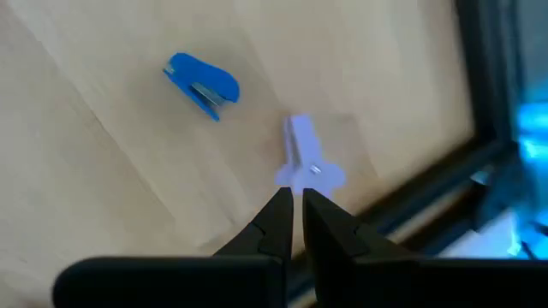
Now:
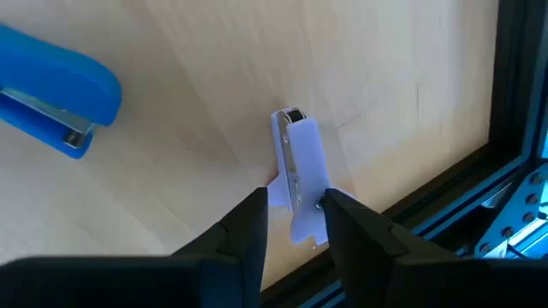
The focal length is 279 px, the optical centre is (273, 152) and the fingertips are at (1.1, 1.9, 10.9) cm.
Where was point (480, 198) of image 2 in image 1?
[475, 177]
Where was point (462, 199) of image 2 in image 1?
[459, 175]
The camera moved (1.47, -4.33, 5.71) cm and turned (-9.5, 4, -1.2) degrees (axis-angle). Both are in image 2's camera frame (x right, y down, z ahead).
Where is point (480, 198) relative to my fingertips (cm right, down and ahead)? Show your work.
Same point in image 1: (475, 177)
Lens distortion: small
Corrected for the turn = (475, 177) rotated by (9.5, -4, 1.2) degrees = (446, 134)
Disparity in y = 134 - 198 = -64 px
Pixels from centre = 134 - 152 = -18 px
Depth = (focal length × move down - pixels from centre × move ahead) / disparity = (279 × (-4.33) - (-18) × 5.71) / (-64) = (-1208.07 - (-102.78)) / (-64) = -1105.29 / (-64) = 17.3 cm
Right of the camera ≈ 13.0 cm
Down from the camera ≈ 2.9 cm
Offset = (right, down, depth) - fingertips = (13.0, 2.9, 17.3) - (1.1, 1.9, 10.9) = (11.9, 1.0, 6.4) cm
Would closing now pinch that exact spot? no
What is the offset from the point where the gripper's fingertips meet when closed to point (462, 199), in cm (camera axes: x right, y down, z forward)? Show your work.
Same point in image 1: (459, 175)
Lens distortion: small
Corrected for the turn = (459, 175) rotated by (9.5, -4, 1.2) degrees = (432, 132)
Disparity in y = 132 - 199 = -67 px
Pixels from centre = 132 - 152 = -20 px
Depth = (focal length × move down - pixels from centre × move ahead) / disparity = (279 × (-4.33) - (-20) × 5.71) / (-67) = (-1208.07 - (-114.2)) / (-67) = -1093.87 / (-67) = 16.3 cm
Right of the camera ≈ 11.2 cm
Down from the camera ≈ 2.8 cm
Offset = (right, down, depth) - fingertips = (11.2, 2.8, 16.3) - (1.1, 1.9, 10.9) = (10.1, 0.9, 5.4) cm
Would closing now pinch that exact spot? no
